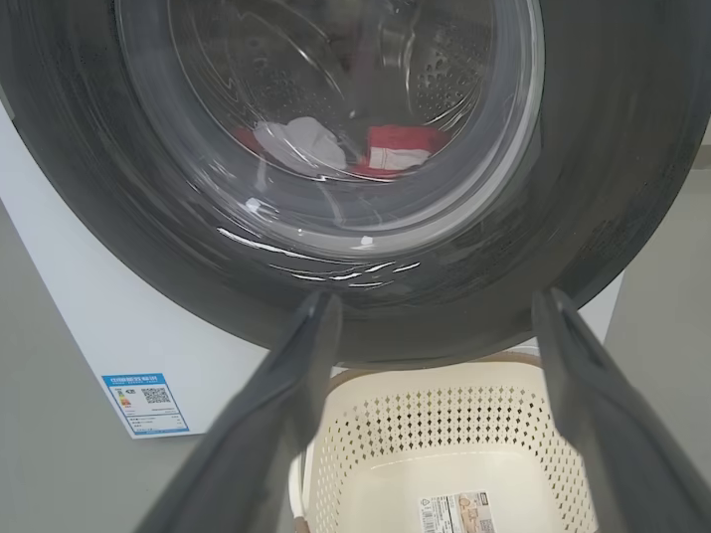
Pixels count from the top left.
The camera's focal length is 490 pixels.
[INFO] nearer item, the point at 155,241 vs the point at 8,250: The point at 155,241
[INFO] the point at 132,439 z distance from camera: 67 cm
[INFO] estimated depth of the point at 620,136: 27 cm
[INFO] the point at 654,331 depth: 72 cm
